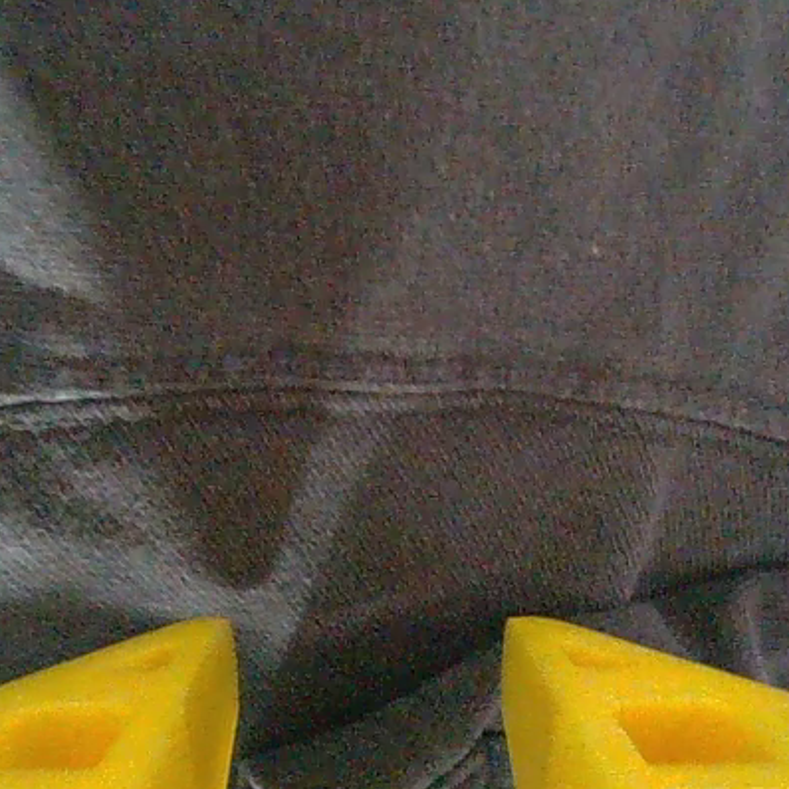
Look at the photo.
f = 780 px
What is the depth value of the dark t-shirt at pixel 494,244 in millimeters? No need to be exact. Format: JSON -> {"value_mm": 85}
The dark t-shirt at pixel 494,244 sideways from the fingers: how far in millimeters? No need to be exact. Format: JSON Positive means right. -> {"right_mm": 14}
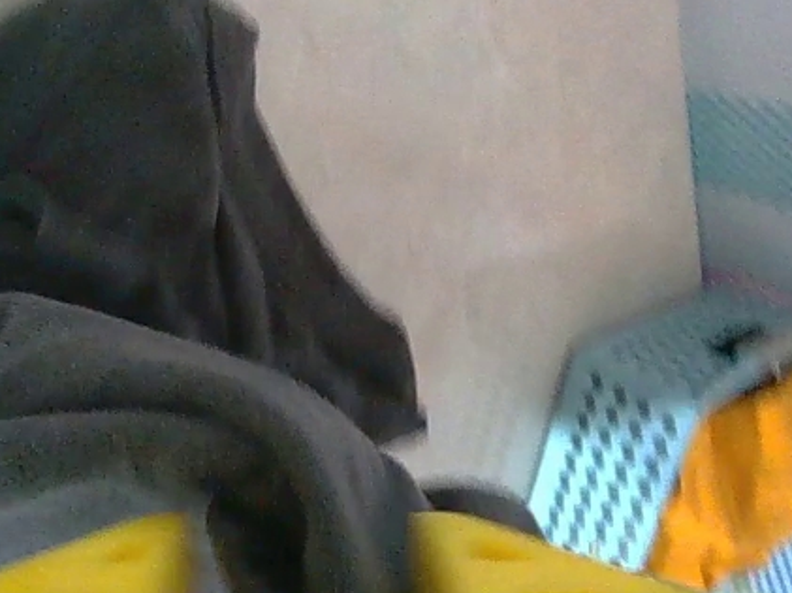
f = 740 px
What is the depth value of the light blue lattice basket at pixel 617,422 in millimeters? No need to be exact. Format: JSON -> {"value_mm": 422}
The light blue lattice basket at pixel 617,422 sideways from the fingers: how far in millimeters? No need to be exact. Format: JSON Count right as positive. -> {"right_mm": 184}
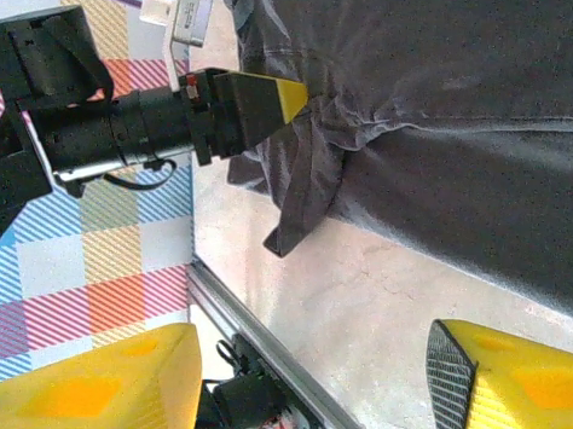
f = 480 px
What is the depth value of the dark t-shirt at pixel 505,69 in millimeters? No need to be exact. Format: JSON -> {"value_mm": 261}
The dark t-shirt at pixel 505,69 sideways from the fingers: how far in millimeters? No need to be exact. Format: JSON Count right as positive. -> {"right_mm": 108}
